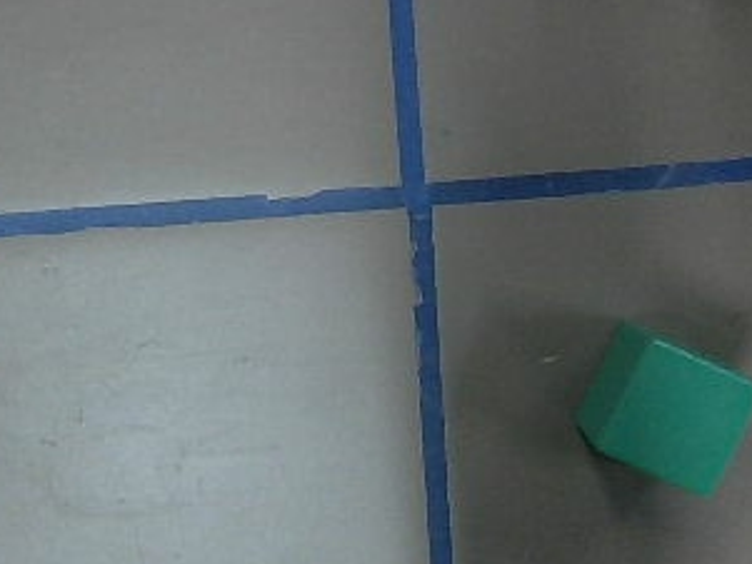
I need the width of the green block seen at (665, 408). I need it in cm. 5.9
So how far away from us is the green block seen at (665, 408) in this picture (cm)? 44.6
